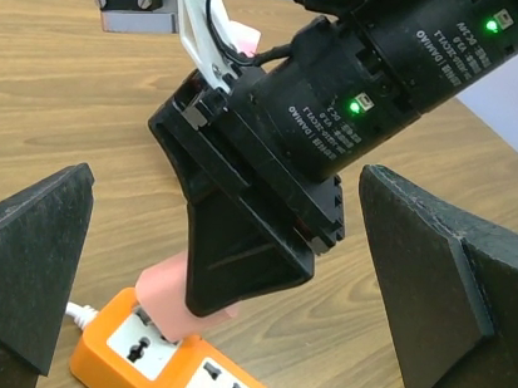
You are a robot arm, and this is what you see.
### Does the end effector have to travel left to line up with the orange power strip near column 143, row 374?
yes

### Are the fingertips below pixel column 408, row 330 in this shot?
no

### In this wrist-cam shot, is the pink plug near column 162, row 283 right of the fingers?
no

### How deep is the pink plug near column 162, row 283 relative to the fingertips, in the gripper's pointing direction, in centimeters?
1.6

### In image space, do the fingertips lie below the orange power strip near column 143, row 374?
no

